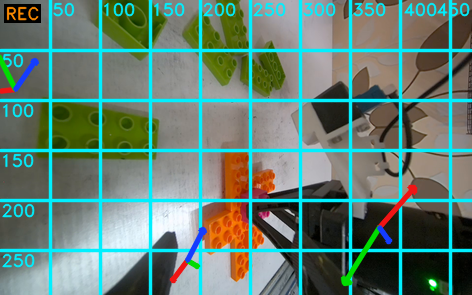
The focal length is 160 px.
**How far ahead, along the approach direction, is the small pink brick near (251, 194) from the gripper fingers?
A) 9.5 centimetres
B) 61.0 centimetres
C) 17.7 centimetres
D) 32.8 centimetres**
A) 9.5 centimetres

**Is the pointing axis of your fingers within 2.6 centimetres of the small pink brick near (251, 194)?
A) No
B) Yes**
A) No

